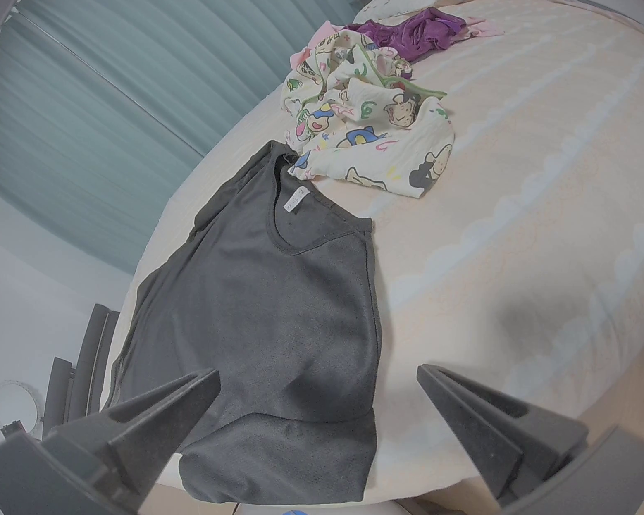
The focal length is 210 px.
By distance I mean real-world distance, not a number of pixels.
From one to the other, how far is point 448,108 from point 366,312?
0.752ft

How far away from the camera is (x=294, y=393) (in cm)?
11.8

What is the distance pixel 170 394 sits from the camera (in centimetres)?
5.7

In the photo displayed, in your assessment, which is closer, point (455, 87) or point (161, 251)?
point (455, 87)

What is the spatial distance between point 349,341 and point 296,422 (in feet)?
0.197

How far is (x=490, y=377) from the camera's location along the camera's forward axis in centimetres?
7.8

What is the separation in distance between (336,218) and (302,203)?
0.159 feet

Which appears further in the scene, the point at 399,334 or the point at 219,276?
the point at 219,276

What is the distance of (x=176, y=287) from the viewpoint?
0.329 meters

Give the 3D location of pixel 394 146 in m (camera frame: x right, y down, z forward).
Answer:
(0.060, -0.091, 0.161)

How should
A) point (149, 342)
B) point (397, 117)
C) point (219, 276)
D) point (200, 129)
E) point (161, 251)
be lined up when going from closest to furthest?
1. point (397, 117)
2. point (219, 276)
3. point (149, 342)
4. point (161, 251)
5. point (200, 129)

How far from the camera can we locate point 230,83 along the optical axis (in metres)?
1.121

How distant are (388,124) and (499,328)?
0.675 ft

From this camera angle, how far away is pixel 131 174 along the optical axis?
1266 mm

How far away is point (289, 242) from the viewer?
201mm

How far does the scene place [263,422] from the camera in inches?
4.57

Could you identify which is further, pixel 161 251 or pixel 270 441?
pixel 161 251

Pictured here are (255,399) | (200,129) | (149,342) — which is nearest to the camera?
(255,399)

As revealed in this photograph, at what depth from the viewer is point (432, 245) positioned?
12.9 centimetres

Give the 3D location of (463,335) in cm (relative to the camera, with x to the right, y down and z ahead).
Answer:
(7.3, 3.9, 9.4)

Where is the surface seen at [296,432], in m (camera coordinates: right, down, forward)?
(-0.014, 0.103, 0.103)

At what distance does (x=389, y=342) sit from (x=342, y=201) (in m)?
0.133
